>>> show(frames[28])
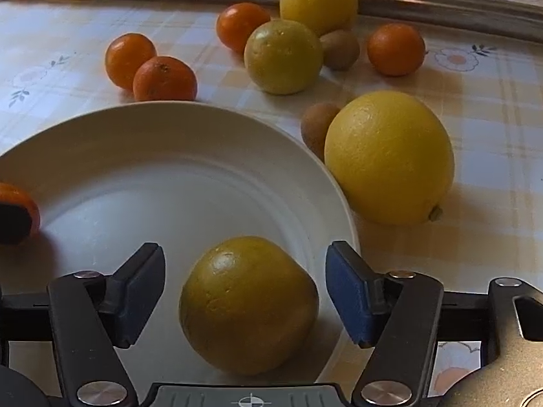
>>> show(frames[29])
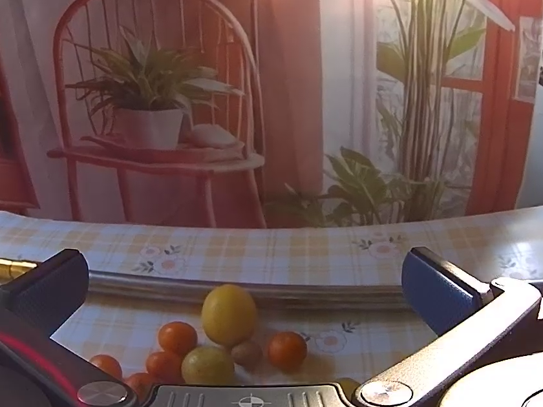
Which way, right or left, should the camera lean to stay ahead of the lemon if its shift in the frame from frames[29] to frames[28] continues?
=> right
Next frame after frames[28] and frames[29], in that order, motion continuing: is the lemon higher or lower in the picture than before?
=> lower
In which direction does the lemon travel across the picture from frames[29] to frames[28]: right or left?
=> right
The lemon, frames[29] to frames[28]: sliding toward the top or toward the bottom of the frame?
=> toward the top
